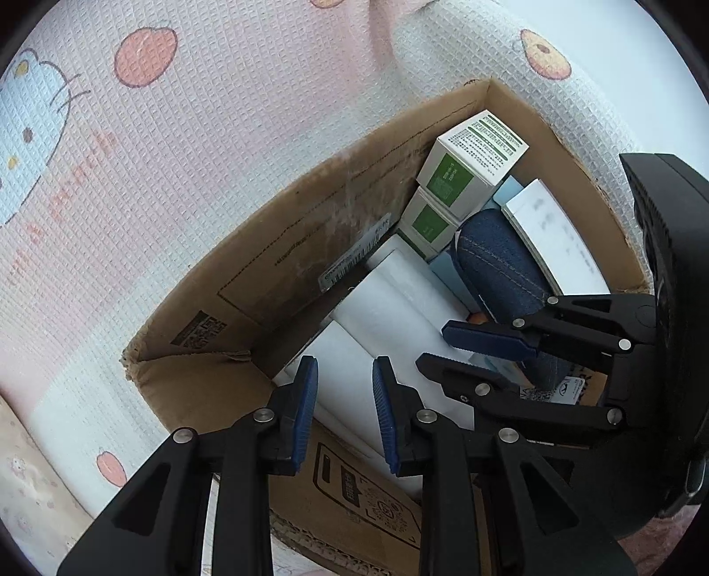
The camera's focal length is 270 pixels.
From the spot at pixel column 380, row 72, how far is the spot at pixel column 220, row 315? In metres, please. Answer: My estimate is 0.310 metres.
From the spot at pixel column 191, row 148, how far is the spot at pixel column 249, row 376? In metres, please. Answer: My estimate is 0.233 metres.
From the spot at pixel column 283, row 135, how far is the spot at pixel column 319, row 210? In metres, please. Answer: My estimate is 0.215 metres.
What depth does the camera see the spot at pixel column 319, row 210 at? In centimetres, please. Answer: Depth: 12.2 centimetres.
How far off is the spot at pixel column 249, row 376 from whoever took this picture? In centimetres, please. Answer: Its depth is about 17.1 centimetres.
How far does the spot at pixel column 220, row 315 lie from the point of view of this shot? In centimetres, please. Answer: The depth is 11.7 centimetres.
